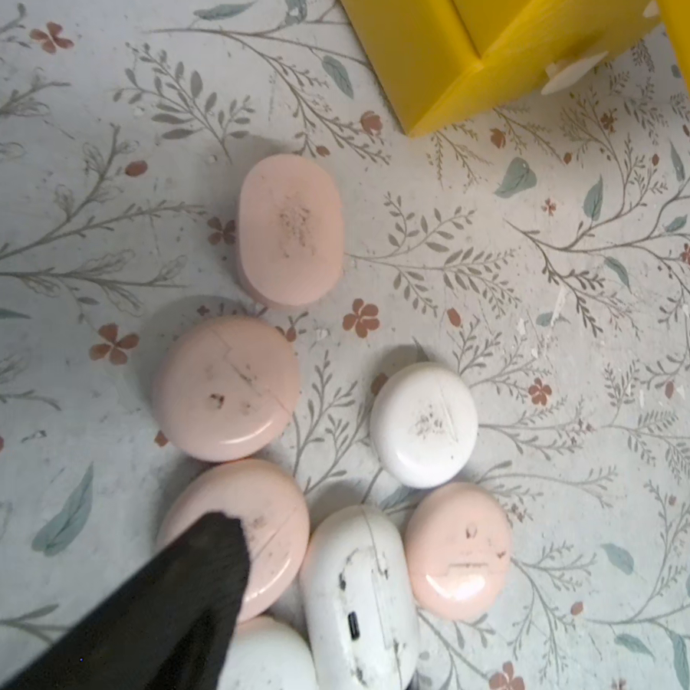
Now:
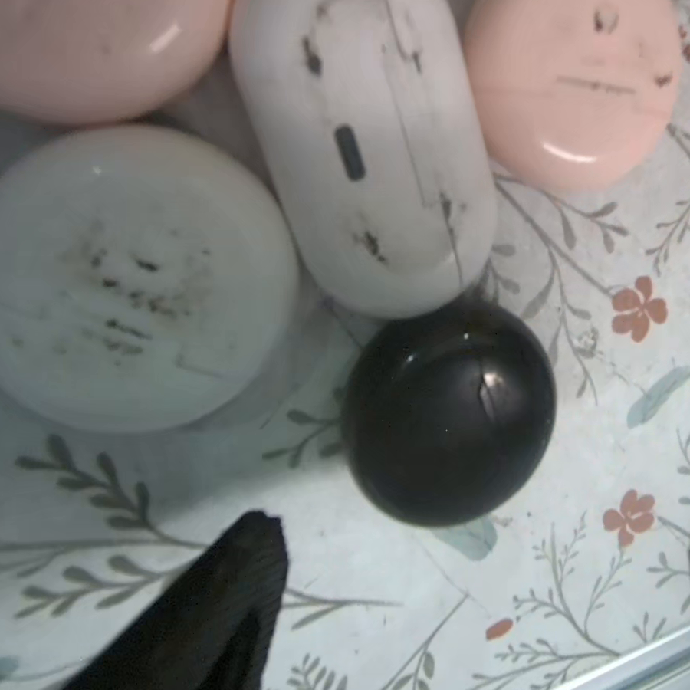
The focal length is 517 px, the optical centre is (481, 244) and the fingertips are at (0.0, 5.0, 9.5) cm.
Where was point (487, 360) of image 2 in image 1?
out of view
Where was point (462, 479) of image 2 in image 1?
out of view
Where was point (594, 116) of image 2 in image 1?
[468, 580]
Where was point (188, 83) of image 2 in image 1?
[282, 595]
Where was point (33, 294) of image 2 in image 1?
out of view
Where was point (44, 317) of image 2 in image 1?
out of view
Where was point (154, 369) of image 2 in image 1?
out of view
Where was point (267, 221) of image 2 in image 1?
[309, 667]
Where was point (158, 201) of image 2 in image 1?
[264, 664]
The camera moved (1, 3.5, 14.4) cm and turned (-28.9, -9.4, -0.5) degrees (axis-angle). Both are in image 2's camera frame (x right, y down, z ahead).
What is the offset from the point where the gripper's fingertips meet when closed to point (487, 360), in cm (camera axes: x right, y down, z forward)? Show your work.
Match in image 1: out of view, so can't triangulate
Depth by eye: about 10.9 cm
Right of the camera = (x - centre x) * depth / focal length = (487 - 481) * 10.9 / 517 = 0.1 cm
Down from the camera = (y - centre y) * depth / focal length = (360 - 244) * 10.9 / 517 = 2.4 cm
From the fingertips = (right, down, depth) - fingertips = (0.1, 2.4, 10.9) - (0.0, 5.0, 9.5) = (0.1, -2.6, 1.4) cm
Between the fingers? no
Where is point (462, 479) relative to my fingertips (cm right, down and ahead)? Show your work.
Match in image 1: out of view, so can't triangulate
Depth by eye: about 11.2 cm
Right of the camera: about -0.4 cm
Down from the camera: about 4.8 cm
From the fingertips = (right, down, depth) - fingertips = (-0.4, 4.8, 11.2) - (0.0, 5.0, 9.5) = (-0.4, -0.2, 1.7) cm
Between the fingers? no
